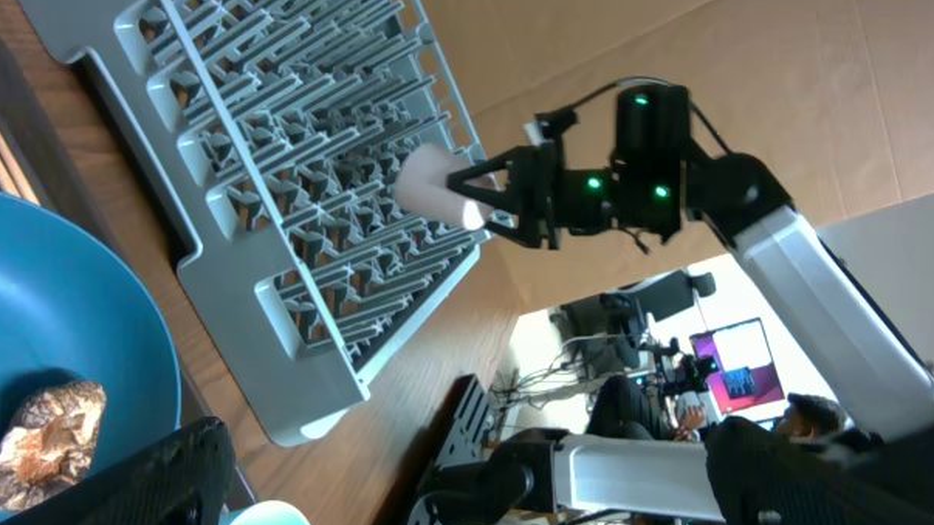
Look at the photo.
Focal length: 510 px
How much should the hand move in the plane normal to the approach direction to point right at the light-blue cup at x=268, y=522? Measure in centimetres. 11.9 centimetres to the left / 19.1 centimetres down.
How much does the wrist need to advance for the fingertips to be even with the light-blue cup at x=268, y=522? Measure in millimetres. Roughly 125 millimetres.
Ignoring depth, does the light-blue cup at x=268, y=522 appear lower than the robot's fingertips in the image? Yes.
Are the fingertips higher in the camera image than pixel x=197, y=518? Yes.
